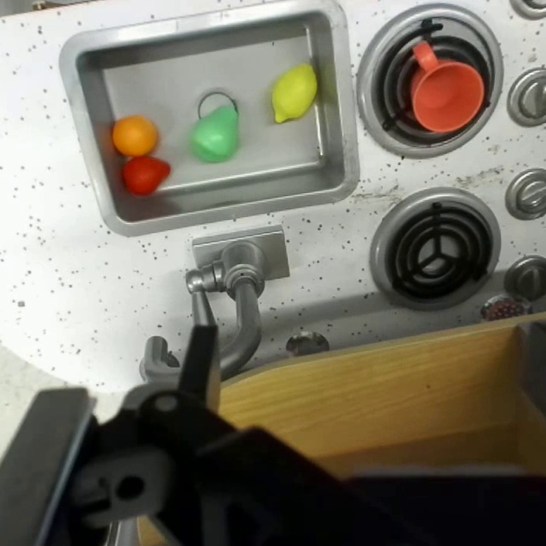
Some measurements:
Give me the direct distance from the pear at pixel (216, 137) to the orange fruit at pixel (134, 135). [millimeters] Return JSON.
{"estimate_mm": 78}
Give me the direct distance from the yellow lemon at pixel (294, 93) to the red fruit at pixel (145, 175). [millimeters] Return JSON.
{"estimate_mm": 162}
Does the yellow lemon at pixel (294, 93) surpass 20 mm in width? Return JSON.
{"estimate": true}
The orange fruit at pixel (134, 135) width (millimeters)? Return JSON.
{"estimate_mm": 44}
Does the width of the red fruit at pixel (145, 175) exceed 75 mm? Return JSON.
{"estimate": false}
